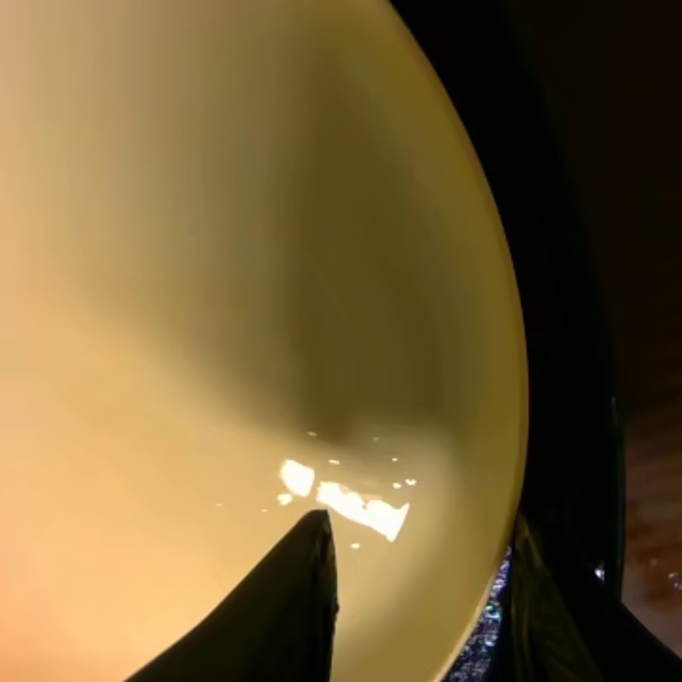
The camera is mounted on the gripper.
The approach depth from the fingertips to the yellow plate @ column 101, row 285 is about 3.6 cm.
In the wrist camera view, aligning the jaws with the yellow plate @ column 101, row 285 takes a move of 5.9 cm left and 3.3 cm up.
